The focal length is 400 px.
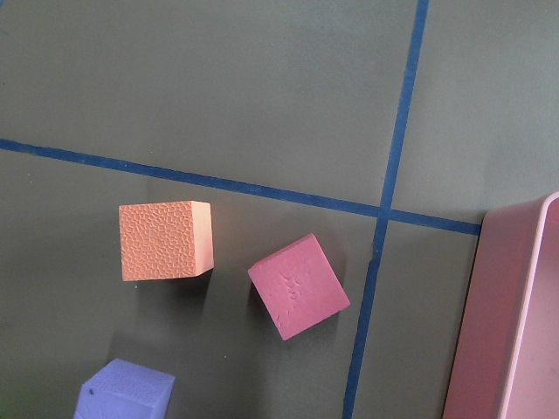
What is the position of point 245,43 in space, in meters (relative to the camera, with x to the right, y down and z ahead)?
(-0.032, -0.154, 0.378)

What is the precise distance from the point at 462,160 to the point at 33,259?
0.41 meters

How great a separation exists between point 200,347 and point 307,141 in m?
0.22

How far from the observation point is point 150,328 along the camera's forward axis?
1.245ft

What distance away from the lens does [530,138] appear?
1.194ft

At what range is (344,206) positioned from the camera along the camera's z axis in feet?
1.22

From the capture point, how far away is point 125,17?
1.260 feet

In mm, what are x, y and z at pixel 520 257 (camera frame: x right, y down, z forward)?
(169, 35, 284)

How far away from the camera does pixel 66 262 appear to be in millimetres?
384

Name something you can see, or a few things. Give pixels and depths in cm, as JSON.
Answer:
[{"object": "red cube", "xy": [299, 285], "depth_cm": 31.5}, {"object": "orange cube", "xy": [167, 240], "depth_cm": 31.8}]

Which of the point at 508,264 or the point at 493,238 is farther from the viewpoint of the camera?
the point at 493,238

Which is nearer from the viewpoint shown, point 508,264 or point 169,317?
point 508,264

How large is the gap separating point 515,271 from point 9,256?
0.44m

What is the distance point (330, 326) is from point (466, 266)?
13.5 cm

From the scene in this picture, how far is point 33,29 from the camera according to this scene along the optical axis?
38.8 centimetres

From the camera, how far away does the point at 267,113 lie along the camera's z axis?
14.80 inches

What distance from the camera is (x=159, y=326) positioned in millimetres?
379

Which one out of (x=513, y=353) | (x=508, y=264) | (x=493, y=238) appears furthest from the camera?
(x=493, y=238)
